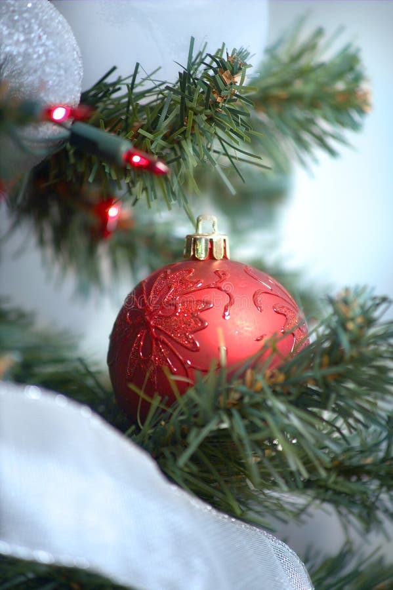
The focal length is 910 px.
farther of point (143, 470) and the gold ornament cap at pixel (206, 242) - the gold ornament cap at pixel (206, 242)
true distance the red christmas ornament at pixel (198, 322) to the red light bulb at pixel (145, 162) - 55 mm
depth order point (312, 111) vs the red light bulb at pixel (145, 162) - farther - point (312, 111)
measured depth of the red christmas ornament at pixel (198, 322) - 276 mm
